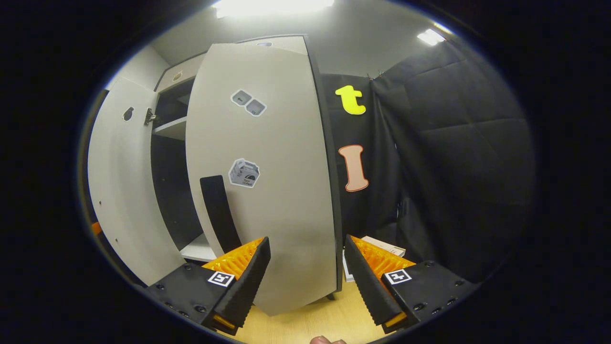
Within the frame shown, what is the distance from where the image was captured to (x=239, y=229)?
0.26 meters

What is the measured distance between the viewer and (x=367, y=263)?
0.284 ft

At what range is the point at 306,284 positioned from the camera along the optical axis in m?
0.31

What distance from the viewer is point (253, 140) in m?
0.26

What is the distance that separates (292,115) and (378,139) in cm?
85.6

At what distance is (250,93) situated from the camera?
247 millimetres

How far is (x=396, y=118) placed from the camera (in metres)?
0.80

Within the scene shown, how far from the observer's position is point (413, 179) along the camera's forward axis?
30.38 inches

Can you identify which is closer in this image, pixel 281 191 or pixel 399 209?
pixel 281 191

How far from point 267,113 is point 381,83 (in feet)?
3.57

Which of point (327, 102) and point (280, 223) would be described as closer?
point (280, 223)

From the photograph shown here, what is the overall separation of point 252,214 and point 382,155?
36.59 inches

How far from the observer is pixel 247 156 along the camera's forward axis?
25.6 cm

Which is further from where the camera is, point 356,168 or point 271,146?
point 356,168

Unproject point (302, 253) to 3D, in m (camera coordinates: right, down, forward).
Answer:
(-0.010, 0.195, 0.294)

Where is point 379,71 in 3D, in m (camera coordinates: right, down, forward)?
(0.605, -0.987, 0.879)

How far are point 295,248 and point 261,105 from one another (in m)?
0.33

